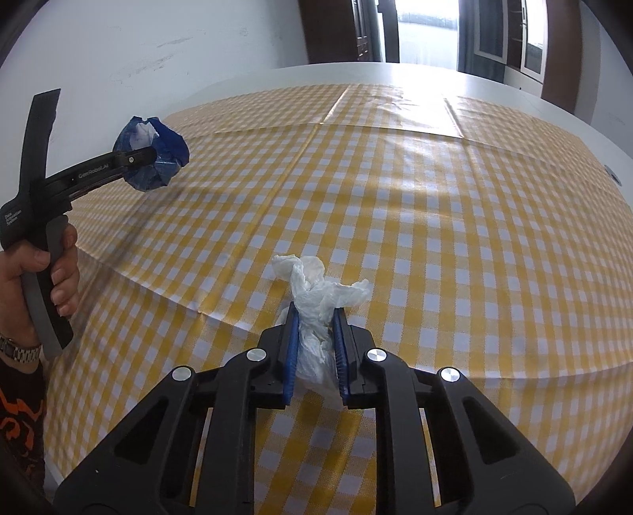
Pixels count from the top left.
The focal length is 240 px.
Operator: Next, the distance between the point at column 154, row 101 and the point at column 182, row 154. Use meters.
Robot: roughly 0.773 m
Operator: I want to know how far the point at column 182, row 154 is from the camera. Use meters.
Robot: About 0.207 m.
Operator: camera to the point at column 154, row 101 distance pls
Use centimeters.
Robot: Looks like 62.3 cm.
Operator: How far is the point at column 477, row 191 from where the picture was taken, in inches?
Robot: About 7.4 in.
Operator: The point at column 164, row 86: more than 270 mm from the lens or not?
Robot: yes
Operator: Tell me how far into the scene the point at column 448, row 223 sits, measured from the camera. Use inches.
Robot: Close to 6.7 in.
